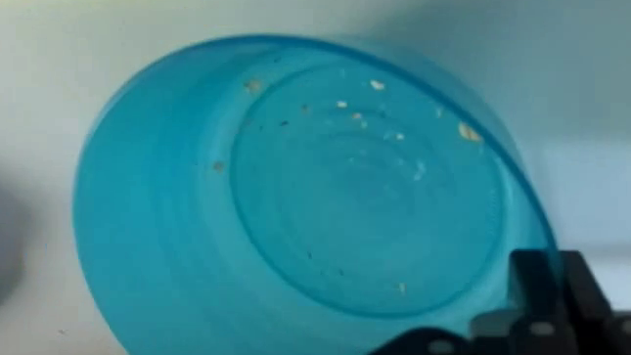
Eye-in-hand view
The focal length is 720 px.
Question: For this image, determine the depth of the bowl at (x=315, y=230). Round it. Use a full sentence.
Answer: In camera coordinates, the bowl at (x=315, y=230) has a depth of 21 cm.

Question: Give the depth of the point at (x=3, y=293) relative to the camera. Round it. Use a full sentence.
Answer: From the viewpoint of this photo, the point at (x=3, y=293) is 29 cm away.

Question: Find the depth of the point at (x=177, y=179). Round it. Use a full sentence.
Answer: From the look of it, the point at (x=177, y=179) is 19 cm from the camera.

